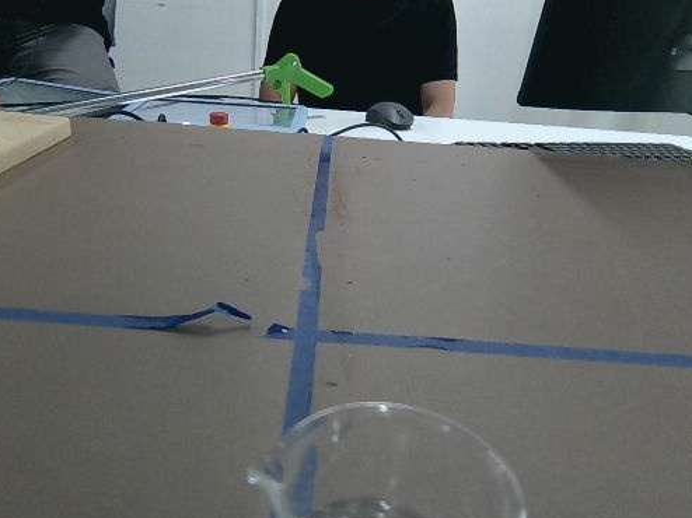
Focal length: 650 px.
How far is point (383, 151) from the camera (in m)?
0.621
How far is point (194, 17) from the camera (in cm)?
243.1
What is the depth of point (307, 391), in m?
0.257
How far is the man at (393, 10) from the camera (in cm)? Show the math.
Actual size ≈ 43.8 cm
Opposite edges: (280, 3), (455, 15)
Apparent size = √((455 − 280)² + (15 − 3)²) = 175 px
Depth = focal length × actual size / apparent size = 650 × 43.8 / 175 = 162.7 cm
